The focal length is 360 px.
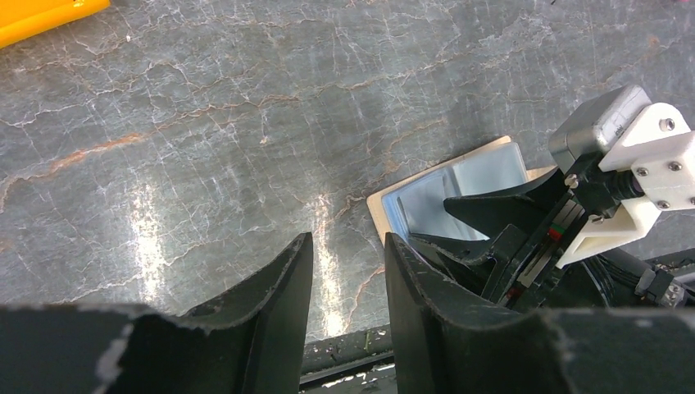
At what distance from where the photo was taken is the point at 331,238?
283mm

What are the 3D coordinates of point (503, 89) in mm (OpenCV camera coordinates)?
(146, -106, 342)

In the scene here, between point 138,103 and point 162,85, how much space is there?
19mm

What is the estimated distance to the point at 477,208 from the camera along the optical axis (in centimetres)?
27.5

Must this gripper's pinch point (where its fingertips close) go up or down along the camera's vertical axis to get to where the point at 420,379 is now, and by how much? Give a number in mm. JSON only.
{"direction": "down", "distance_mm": 19}

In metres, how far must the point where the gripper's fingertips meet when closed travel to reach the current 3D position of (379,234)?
0.149

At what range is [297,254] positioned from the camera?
115 mm

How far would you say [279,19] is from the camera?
0.263 m

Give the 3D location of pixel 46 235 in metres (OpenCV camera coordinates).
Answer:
(-0.189, 0.023, 0.216)

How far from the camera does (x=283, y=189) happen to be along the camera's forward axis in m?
0.268

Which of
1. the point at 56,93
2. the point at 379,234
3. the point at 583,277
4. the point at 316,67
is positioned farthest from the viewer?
the point at 379,234

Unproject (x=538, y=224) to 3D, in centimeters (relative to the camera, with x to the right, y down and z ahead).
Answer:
(12.3, 1.7, 23.6)

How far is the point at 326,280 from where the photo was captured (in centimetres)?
28.3

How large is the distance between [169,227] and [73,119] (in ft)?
0.287

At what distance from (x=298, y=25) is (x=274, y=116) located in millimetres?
73

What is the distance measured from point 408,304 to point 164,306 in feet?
0.706

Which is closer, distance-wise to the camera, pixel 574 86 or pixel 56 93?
pixel 56 93

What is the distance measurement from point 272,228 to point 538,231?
6.98 inches

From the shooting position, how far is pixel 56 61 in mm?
215

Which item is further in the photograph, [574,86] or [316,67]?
[574,86]

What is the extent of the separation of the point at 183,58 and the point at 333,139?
11.8 centimetres

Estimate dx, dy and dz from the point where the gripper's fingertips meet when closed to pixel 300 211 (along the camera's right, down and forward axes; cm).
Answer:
(-3.9, -0.9, 12.4)

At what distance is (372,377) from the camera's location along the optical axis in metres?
0.300

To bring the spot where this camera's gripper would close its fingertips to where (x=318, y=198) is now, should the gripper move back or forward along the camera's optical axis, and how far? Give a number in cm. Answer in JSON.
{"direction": "forward", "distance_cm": 12.9}

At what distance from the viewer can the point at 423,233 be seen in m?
0.304

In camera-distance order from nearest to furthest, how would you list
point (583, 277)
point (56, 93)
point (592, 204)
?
point (592, 204) → point (583, 277) → point (56, 93)

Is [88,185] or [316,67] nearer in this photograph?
[88,185]
